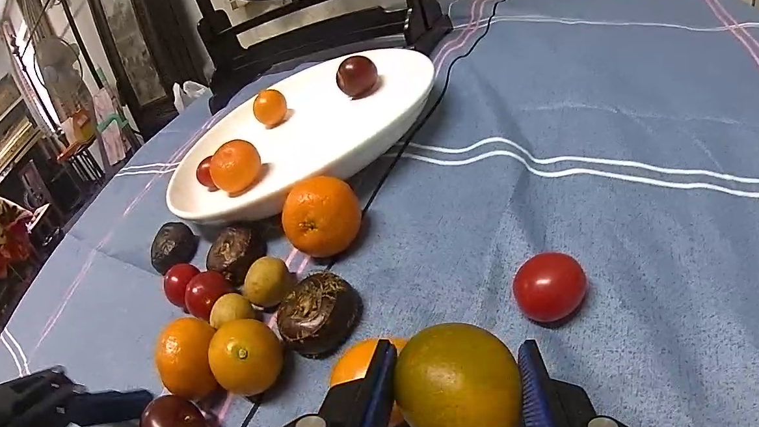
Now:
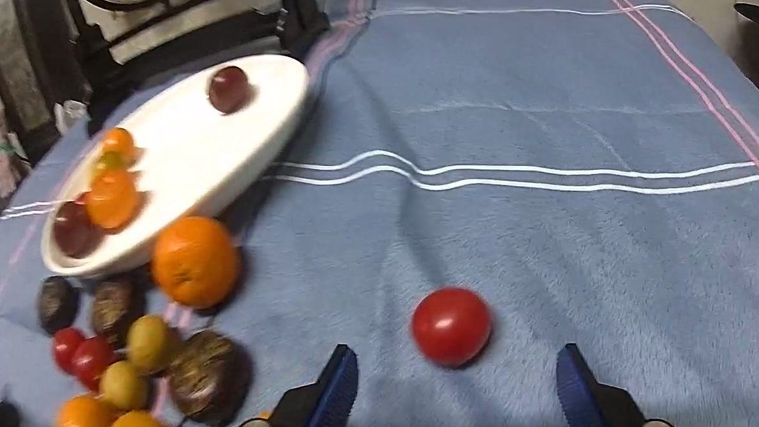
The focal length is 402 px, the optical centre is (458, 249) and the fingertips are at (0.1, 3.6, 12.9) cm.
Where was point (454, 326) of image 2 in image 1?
[553, 286]
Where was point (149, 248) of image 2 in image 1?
[279, 199]
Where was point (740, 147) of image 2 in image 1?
out of view
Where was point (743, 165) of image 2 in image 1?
out of view
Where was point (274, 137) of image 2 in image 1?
[401, 120]
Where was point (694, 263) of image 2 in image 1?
out of view
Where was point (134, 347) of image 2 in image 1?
[250, 283]
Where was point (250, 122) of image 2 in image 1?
[377, 105]
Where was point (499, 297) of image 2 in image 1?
[595, 270]
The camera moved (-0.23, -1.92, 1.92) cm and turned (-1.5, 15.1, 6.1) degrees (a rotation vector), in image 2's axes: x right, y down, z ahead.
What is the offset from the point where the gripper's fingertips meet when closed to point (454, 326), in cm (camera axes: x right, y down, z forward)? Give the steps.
Same point in image 1: (553, 286)
Lens distortion: small
With the camera's turn undone = (553, 286) rotated by (1.5, -15.1, -6.1) degrees = (448, 270)
Shift in y = 270 - 326 = -56 px
Pixels from centre = 270 - 249 = 21 px
Depth = (focal length * move down - pixels from centre * move ahead) / shift = (402 * (-1.92) - 21 * 1.92) / (-56) = (-771.84 - 40.32) / (-56) = -812.16 / (-56) = 14.5 cm
Right of the camera = (x - centre x) * depth / focal length = (454 - 458) * 14.5 / 402 = -0.1 cm
Down from the camera = (y - centre y) * depth / focal length = (326 - 249) * 14.5 / 402 = 2.8 cm
From the fingertips = (right, down, depth) - fingertips = (-0.1, 2.8, 14.5) - (0.1, 3.6, 12.9) = (-0.2, -0.8, 1.6) cm
Between the fingers? no
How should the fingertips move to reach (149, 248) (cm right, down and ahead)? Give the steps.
Same point in image 1: (279, 199)
Lens distortion: too large to triangulate
Depth by eye ~ 16.6 cm
Right of the camera ~ -16.3 cm
Down from the camera ~ -0.1 cm
From the fingertips = (right, down, depth) - fingertips = (-16.3, -0.1, 16.6) - (0.1, 3.6, 12.9) = (-16.4, -3.7, 3.7) cm
Between the fingers? no
